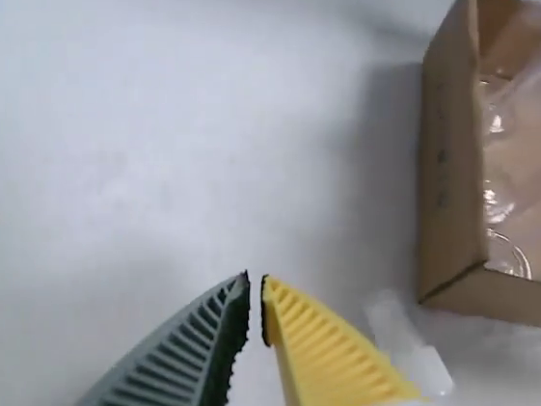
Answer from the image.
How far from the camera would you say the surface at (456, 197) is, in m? 0.178 m
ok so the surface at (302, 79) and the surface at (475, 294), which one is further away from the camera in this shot the surface at (302, 79)
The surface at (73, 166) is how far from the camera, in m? 0.213 m
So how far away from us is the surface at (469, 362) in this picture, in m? 0.181 m
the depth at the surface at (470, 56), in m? 0.194 m
